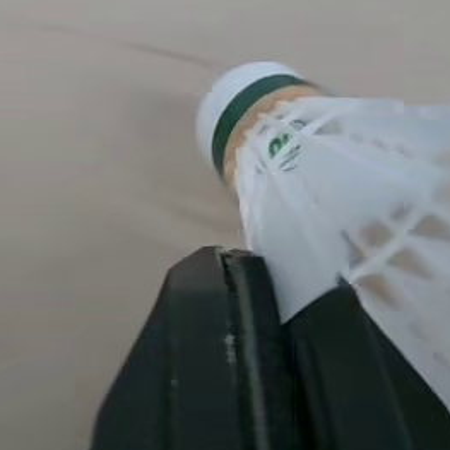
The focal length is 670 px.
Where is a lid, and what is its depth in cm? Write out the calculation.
Location: (243, 86)
Opposite edges: (198, 147), (282, 64)
Apparent size = √((282 − 198)² + (147 − 64)²) = 118 px
Physical size ≈ 2.4 cm
Distance from the camera = focal length × physical size ÷ apparent size = 670 × 2.4 ÷ 118 = 13.6 cm
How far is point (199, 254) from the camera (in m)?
0.084
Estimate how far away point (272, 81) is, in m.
0.127
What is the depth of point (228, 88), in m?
0.131
